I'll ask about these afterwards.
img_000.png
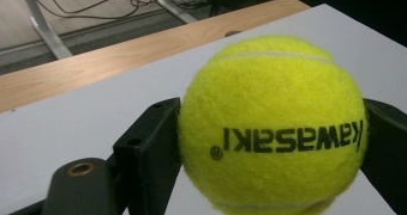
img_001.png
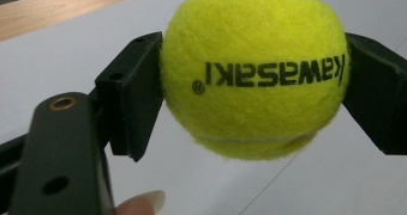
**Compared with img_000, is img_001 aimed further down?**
yes

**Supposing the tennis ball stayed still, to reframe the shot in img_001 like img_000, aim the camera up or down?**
up

